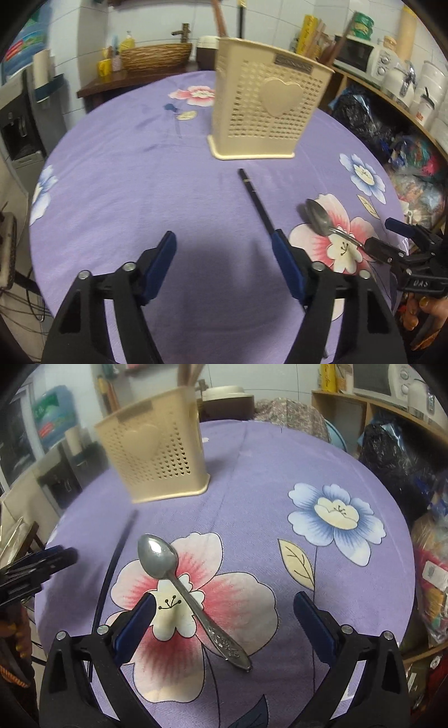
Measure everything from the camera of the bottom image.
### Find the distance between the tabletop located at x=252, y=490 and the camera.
Approximately 9.0 inches.

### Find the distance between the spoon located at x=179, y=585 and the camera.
Approximately 5.9 inches.

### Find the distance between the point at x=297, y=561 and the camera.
Approximately 5.9 inches.

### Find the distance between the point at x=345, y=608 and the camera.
Approximately 4.4 inches.

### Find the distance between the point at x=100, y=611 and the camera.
Approximately 5.5 inches.

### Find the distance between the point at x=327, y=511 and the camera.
Approximately 7.3 inches.

